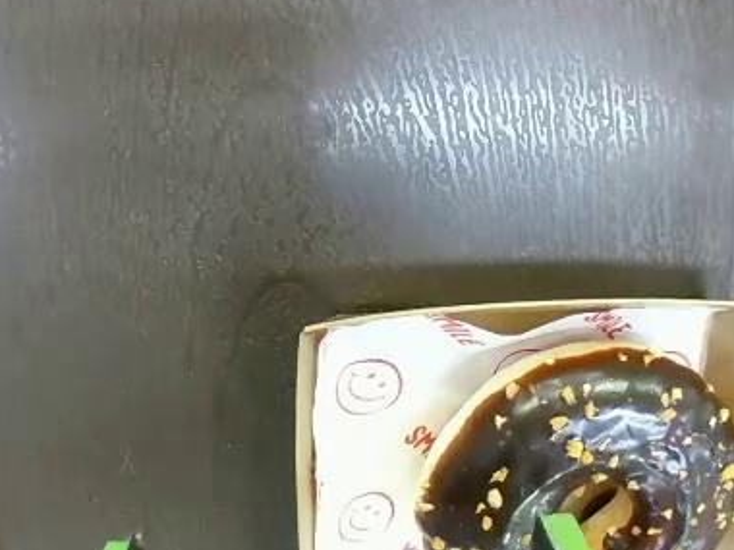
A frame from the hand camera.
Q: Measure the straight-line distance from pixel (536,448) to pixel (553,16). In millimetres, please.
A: 110 millimetres.
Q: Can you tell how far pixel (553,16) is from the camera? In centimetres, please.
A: 17.0 centimetres.
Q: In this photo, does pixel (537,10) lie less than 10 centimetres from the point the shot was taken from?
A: Nope.
